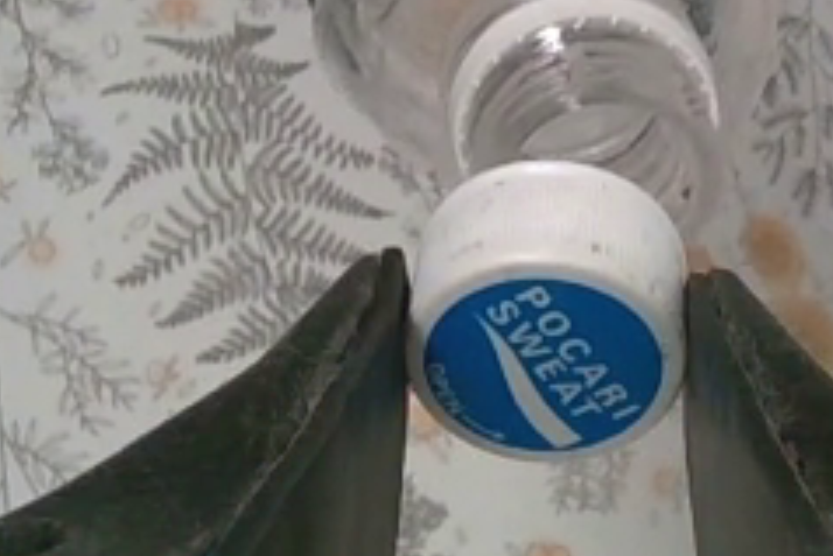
**Question:** Please work out how wide the blue label is. In inches, please.
**Answer:** To fit around the blue label, the fingers should spread 0.9 inches.

**Question:** Any idea how wide the cap @ (551, 267) is, in inches?
**Answer:** Side to side, the width of the cap @ (551, 267) is about 1.1 inches.

**Question:** How far back from the lens is the blue label, in inches?
**Answer:** The distance between the camera and the blue label comes out to 5.5 inches.

